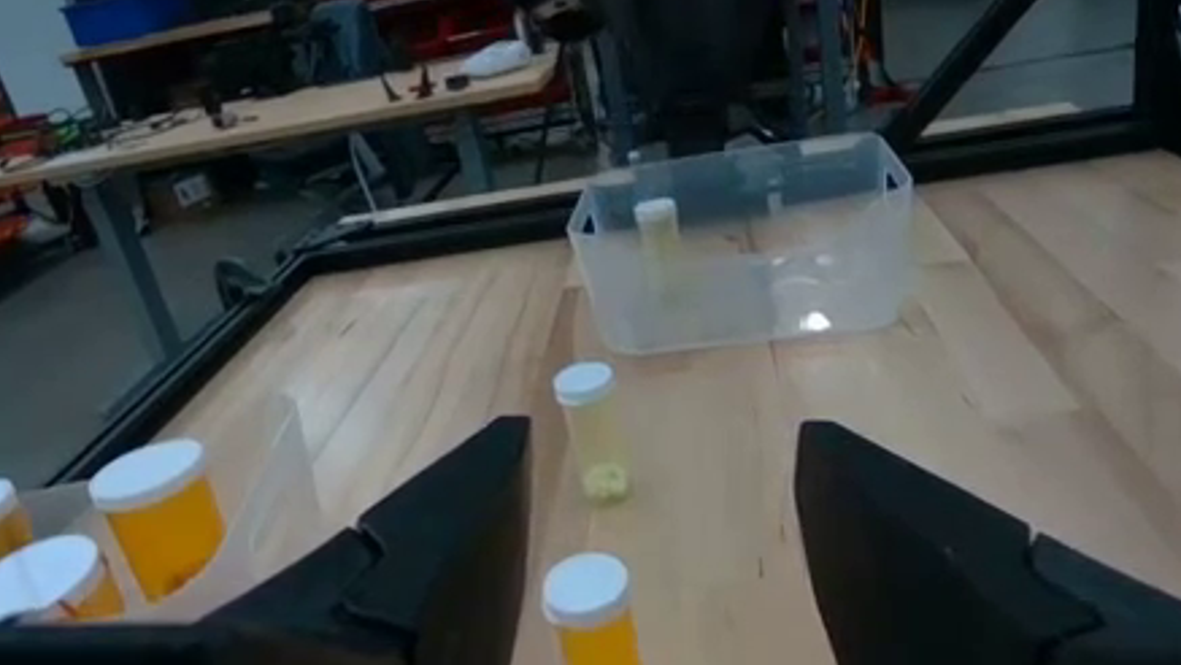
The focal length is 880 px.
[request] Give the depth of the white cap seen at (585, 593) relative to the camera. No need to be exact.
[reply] 26 cm
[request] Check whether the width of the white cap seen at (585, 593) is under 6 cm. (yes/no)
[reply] Yes
